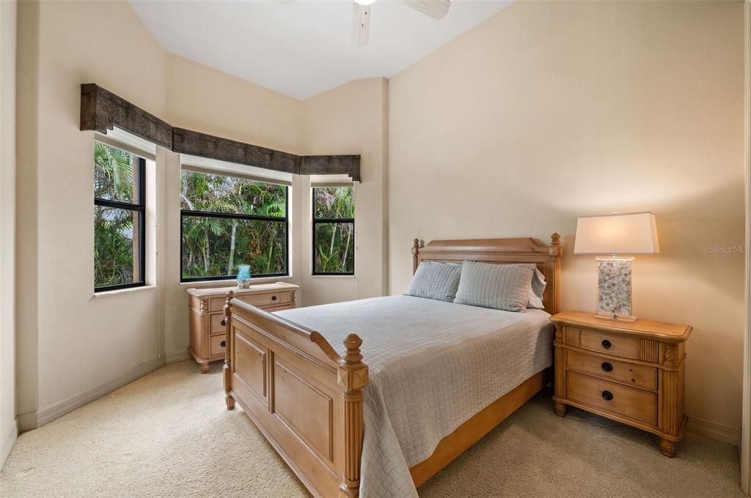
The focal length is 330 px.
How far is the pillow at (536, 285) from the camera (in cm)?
266.6
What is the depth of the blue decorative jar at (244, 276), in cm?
356.1
